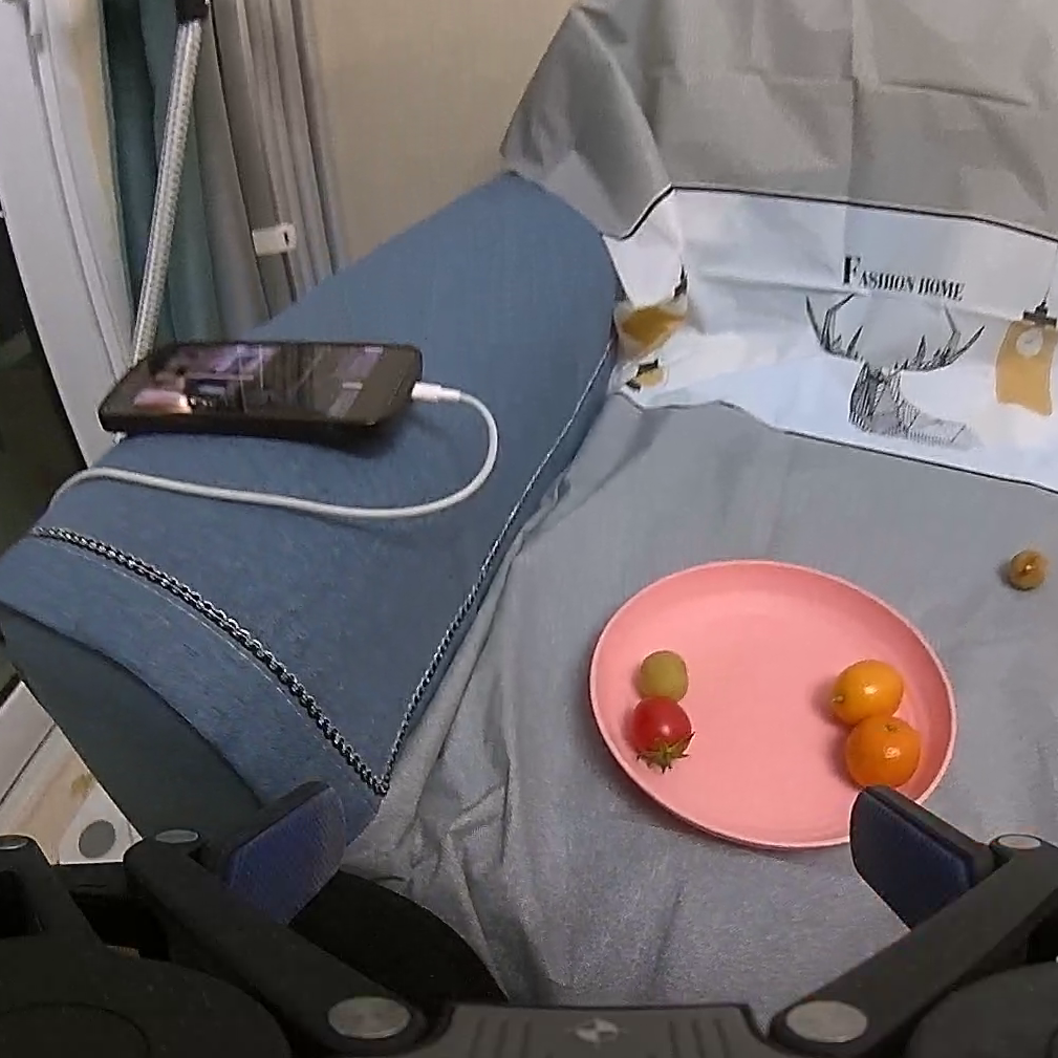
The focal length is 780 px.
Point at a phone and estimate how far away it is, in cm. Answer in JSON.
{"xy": [299, 391], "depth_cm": 34.1}
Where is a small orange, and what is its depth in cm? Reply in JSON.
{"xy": [882, 751], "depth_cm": 36.6}
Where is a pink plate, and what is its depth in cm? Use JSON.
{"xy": [765, 637], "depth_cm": 45.2}
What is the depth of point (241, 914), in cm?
7.4
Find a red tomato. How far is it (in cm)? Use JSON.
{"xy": [661, 732], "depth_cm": 38.1}
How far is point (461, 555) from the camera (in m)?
0.415
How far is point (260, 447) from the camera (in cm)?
32.6
